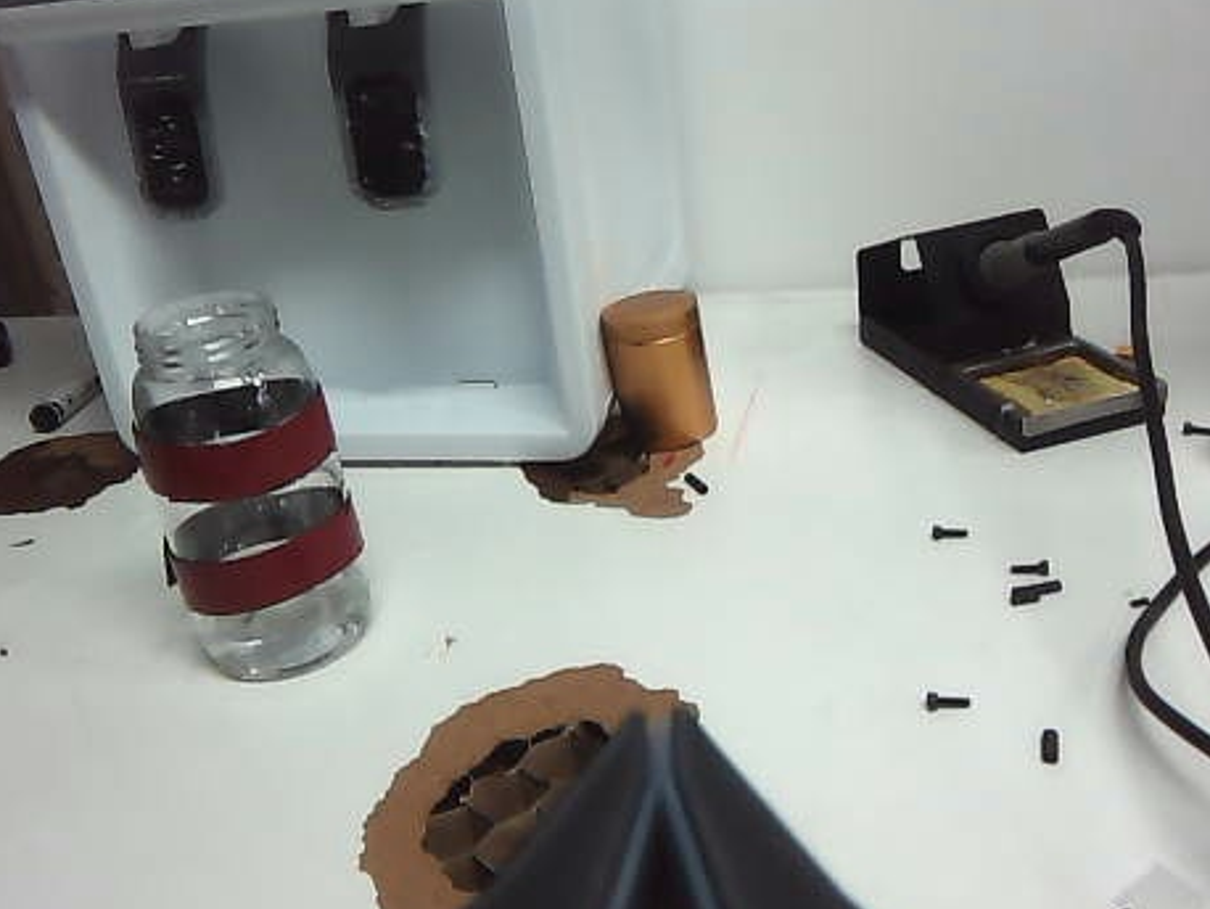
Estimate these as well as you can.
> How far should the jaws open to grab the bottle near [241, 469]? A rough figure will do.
0.06 metres
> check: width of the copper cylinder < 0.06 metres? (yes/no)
yes
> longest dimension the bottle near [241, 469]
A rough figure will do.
0.14 metres
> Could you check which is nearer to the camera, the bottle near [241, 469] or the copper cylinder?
the bottle
